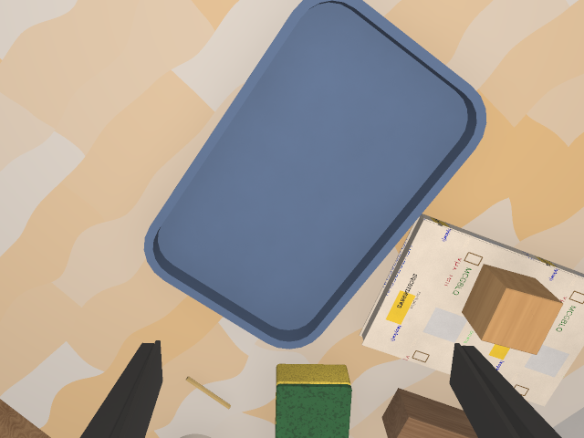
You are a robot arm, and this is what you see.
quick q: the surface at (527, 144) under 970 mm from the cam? Yes
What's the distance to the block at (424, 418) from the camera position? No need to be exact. Approximately 481 mm
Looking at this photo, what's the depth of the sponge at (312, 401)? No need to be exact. Approximately 470 mm
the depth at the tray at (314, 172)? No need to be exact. Approximately 439 mm
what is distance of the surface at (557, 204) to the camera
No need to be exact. Approximately 459 mm
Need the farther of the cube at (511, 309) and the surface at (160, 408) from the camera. The surface at (160, 408)
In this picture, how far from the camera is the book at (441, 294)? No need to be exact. Approximately 464 mm
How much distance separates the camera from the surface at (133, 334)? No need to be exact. Approximately 485 mm
